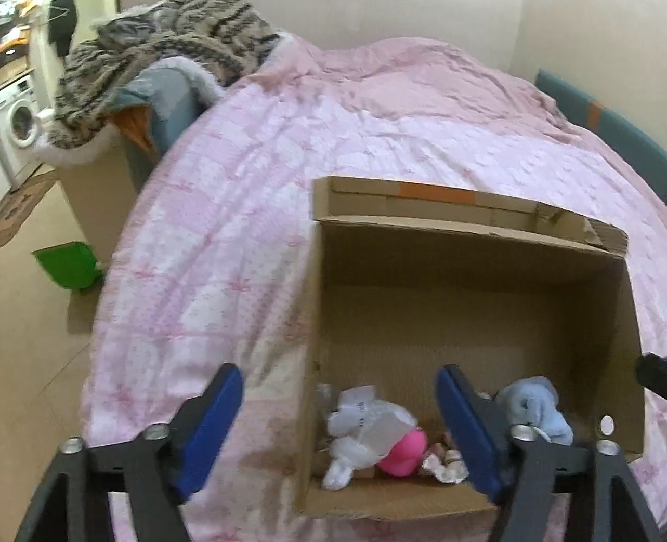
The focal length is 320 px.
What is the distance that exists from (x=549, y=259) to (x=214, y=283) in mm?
328

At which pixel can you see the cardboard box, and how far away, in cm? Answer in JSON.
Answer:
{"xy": [468, 302], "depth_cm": 29.4}

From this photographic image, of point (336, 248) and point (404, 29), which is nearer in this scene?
point (336, 248)

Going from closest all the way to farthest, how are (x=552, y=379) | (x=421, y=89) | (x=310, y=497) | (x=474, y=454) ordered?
(x=474, y=454) → (x=310, y=497) → (x=552, y=379) → (x=421, y=89)

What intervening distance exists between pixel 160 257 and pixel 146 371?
0.123 m

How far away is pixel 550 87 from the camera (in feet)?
3.466

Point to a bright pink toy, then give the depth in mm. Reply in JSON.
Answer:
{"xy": [403, 453], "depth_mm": 206}

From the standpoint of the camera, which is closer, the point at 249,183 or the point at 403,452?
the point at 403,452

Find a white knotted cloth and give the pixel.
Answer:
(364, 421)

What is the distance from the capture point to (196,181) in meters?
0.388

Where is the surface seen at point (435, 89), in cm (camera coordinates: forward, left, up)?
(104.9, -39.0, 70.6)

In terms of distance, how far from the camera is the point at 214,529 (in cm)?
18.0

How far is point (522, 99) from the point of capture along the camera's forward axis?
3.335 ft

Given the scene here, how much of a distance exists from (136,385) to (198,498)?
127 millimetres

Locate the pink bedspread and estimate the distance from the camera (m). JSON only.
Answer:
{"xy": [343, 135], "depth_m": 0.654}

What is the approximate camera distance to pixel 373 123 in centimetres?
76.3

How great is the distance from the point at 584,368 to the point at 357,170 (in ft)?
1.502

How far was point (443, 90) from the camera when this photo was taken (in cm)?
103.9

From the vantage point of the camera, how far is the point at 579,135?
2.671 feet

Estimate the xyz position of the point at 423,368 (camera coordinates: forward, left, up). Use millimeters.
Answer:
(268, -80, -86)

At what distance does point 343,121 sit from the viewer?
713 mm
